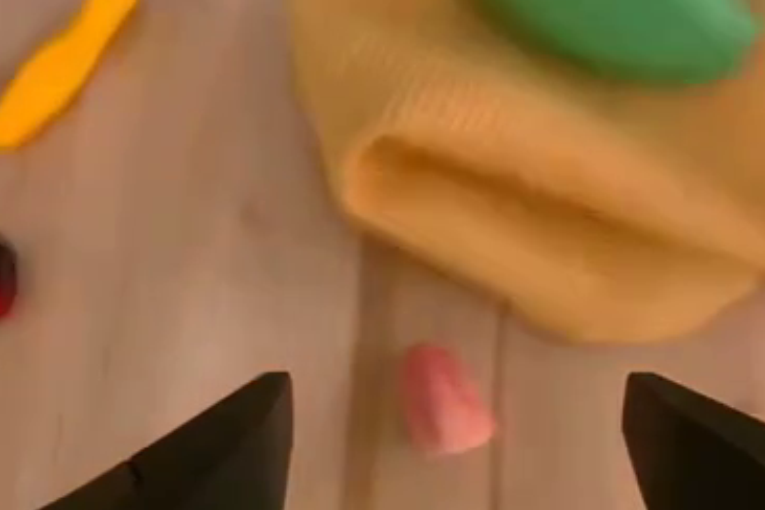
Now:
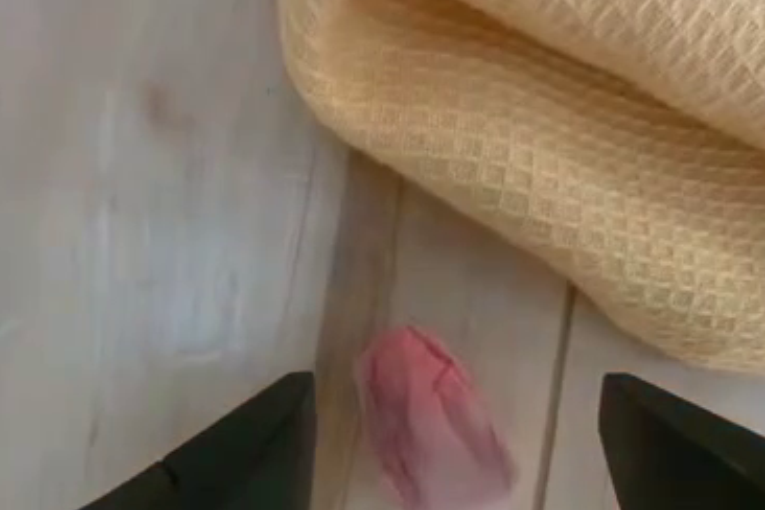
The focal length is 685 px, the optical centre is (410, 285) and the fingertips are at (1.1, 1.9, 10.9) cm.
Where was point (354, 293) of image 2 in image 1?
[377, 317]
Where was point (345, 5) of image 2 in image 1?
[364, 158]
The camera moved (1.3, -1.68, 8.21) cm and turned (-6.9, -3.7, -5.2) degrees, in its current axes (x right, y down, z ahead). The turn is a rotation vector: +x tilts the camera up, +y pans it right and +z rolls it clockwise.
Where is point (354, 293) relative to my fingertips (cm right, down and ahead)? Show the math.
Match in image 1: (377, 317)
Lens distortion: small
Without the rotation = (377, 317) rotated by (6.9, 3.7, 5.2) degrees = (422, 233)
Disparity in x = 422 - 354 = 68 px
Pixels from centre = 422 - 410 = 12 px
Depth = (focal length * move right - pixels from centre * move ahead) / disparity = (685 * 1.3 - 12 * 8.21) / 68 = (890.5 - 98.52) / 68 = 791.98 / 68 = 11.6 cm
Right of the camera = (x - centre x) * depth / focal length = (354 - 410) * 11.6 / 685 = -0.9 cm
Down from the camera = (y - centre y) * depth / focal length = (293 - 285) * 11.6 / 685 = 0.1 cm
Offset = (right, down, depth) - fingertips = (-0.9, 0.1, 11.6) - (1.1, 1.9, 10.9) = (-2.0, -1.8, 0.7) cm
Between the fingers? maybe
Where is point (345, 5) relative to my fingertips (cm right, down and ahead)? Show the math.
Match in image 1: (364, 158)
Lens distortion: small
Without the rotation = (364, 158) rotated by (6.9, 3.7, 5.2) degrees = (423, 69)
Disparity in x = 423 - 345 = 78 px
Pixels from centre = 423 - 410 = 13 px
Depth = (focal length * move right - pixels from centre * move ahead) / disparity = (685 * 1.3 - 13 * 8.21) / 78 = (890.5 - 106.73) / 78 = 783.77 / 78 = 10.0 cm
Right of the camera = (x - centre x) * depth / focal length = (345 - 410) * 10.0 / 685 = -0.9 cm
Down from the camera = (y - centre y) * depth / focal length = (5 - 285) * 10.0 / 685 = -4.1 cm
Offset = (right, down, depth) - fingertips = (-0.9, -4.1, 10.0) - (1.1, 1.9, 10.9) = (-2.0, -6.0, -0.9) cm
Between the fingers? no
